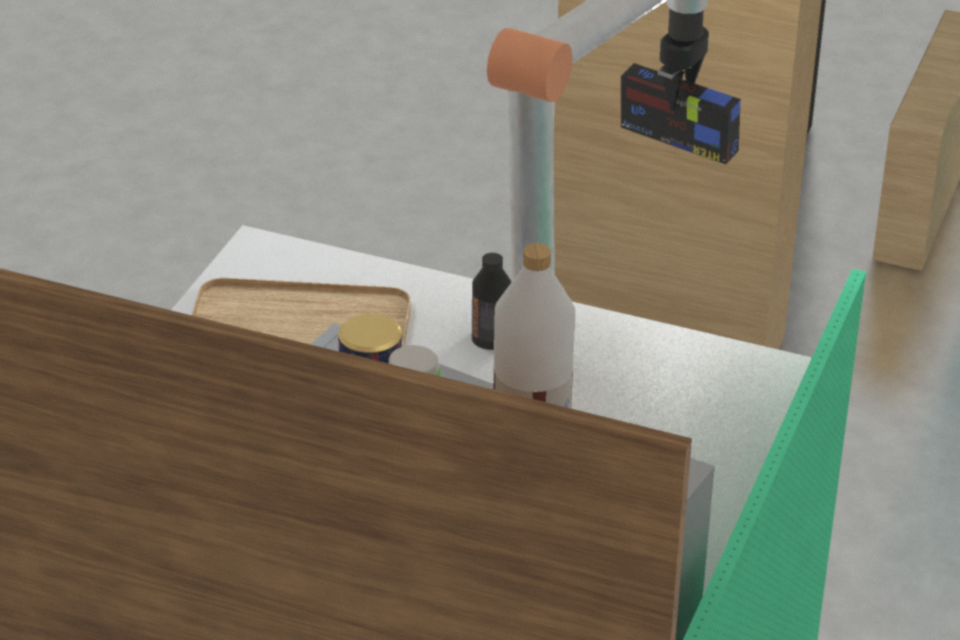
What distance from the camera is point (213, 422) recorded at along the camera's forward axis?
102.74 inches

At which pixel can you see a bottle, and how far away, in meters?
(487,298), 3.377 meters

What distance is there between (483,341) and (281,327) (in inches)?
11.63

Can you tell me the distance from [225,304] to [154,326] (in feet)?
3.102

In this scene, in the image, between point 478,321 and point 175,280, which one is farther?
point 175,280

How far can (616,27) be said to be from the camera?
9.987 feet

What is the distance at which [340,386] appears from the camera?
251.1 centimetres

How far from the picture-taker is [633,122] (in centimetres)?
348.8

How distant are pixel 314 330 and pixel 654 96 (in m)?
0.594

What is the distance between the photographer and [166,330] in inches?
100.71

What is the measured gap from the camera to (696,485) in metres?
2.728

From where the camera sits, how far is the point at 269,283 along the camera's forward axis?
139.25 inches

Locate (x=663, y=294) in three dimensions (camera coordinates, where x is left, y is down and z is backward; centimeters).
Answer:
(-35.8, -5.0, -466.4)

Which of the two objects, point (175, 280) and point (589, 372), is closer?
point (589, 372)

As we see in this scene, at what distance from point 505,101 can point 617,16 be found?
8.362 ft

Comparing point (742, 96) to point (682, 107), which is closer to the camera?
point (682, 107)

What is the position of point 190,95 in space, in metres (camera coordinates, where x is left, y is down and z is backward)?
(0.676, -0.524, -5.588)

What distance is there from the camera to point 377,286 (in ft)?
11.570
